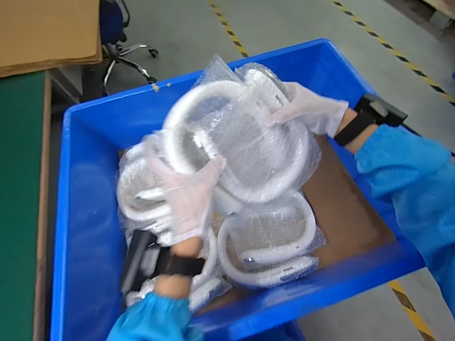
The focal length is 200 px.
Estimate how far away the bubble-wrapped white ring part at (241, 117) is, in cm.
32.3
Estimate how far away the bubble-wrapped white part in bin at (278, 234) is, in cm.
50.2
